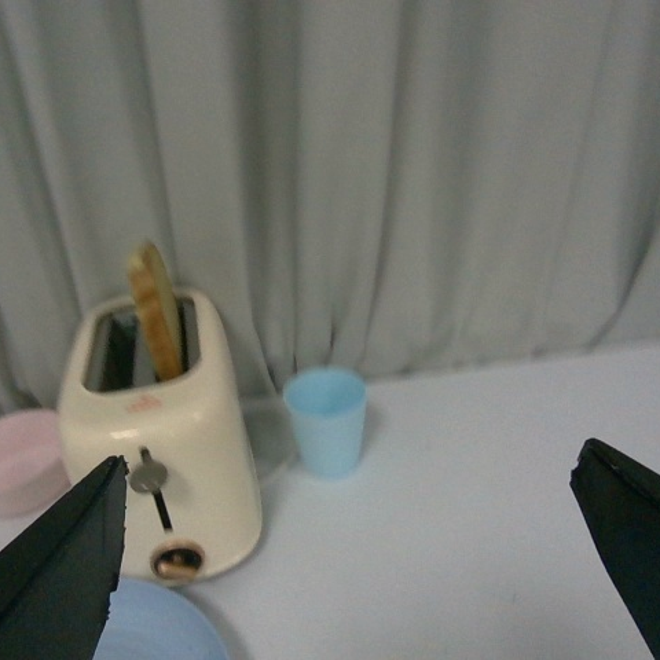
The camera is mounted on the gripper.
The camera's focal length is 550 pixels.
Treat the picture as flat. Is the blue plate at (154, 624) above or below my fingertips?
below
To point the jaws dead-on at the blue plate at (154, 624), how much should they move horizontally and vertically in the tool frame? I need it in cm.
left 10.0 and down 30.5
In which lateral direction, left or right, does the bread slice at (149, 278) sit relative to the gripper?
left
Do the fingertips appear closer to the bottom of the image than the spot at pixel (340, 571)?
nope
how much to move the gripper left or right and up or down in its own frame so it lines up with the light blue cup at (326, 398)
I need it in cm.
right 3.3 and down 24.6
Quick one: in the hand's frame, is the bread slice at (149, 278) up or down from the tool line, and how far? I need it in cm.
down 9.5
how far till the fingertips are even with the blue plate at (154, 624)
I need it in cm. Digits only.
15.8
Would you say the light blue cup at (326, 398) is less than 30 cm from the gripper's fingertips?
nope
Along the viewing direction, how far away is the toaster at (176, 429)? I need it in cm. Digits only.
36.5
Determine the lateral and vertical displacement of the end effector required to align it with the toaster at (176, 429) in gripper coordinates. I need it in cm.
left 7.9 and down 16.6
